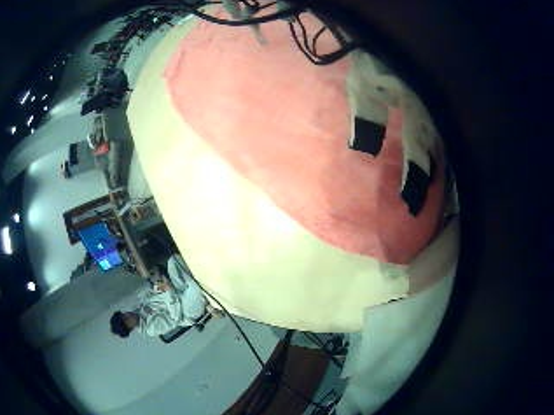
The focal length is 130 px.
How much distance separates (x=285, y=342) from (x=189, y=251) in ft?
1.03

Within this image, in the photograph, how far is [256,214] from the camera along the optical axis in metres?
0.17

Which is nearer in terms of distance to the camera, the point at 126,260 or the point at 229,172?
the point at 229,172

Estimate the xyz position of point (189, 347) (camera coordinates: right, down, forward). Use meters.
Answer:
(-0.943, 1.858, 0.823)

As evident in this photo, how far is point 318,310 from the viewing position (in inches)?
6.74

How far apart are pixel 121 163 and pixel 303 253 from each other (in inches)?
157.95

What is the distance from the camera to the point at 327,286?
0.16 meters

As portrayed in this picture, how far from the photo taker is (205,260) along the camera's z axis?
0.24 metres

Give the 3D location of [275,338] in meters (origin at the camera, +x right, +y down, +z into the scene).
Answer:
(0.130, 1.404, 1.044)

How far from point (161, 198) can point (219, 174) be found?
8.38 inches

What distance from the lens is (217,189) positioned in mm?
174

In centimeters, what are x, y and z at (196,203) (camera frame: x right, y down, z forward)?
(-13.6, -1.0, 19.7)

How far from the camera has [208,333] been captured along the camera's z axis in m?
1.12

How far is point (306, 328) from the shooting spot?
0.619 feet

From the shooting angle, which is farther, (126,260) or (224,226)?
(126,260)

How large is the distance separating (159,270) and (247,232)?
6.379 ft

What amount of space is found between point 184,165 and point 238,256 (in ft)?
0.60

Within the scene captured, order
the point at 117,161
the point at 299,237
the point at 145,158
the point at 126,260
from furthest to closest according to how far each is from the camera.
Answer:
the point at 117,161 > the point at 126,260 > the point at 145,158 > the point at 299,237

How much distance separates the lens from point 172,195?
21.7 cm

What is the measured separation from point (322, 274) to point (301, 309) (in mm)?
83

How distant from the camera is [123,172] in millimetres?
1780

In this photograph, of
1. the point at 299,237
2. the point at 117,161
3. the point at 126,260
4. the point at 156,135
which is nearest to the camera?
the point at 299,237

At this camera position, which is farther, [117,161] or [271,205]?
[117,161]
